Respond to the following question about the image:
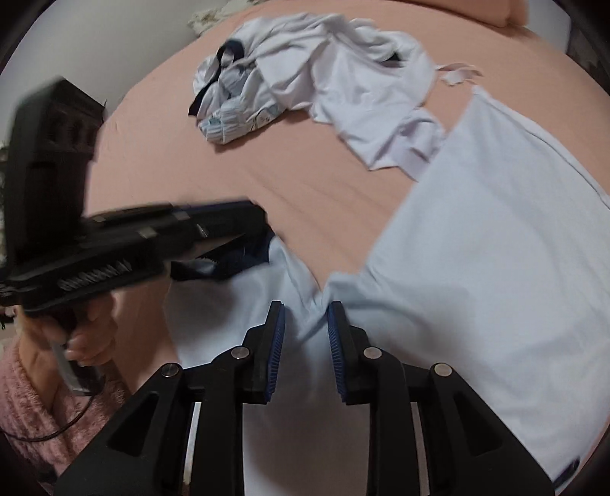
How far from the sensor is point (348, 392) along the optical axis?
0.06 metres

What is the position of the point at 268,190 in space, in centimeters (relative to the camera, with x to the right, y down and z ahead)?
(-2.5, -4.3, 16.0)

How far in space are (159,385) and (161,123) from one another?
0.975 ft

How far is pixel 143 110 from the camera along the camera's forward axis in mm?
255

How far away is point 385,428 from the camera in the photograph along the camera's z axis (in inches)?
1.78

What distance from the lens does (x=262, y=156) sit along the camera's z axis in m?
0.17

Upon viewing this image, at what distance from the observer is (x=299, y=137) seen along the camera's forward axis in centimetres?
17.1

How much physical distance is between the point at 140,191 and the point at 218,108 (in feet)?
0.38

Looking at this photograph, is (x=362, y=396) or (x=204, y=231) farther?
(x=204, y=231)

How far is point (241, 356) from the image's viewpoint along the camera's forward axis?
0.07 meters

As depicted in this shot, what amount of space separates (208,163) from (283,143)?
0.07m

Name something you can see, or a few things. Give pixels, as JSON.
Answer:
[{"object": "pink sleeve", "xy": [30, 400]}, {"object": "pale blue garment", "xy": [495, 248]}]

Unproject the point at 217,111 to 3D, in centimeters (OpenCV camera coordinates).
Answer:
(-7.3, -11.7, 16.3)

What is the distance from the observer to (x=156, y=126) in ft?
0.75

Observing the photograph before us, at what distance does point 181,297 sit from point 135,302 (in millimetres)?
60

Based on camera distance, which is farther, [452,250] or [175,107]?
[175,107]

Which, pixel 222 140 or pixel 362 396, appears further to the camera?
pixel 222 140

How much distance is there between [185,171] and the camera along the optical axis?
0.607ft
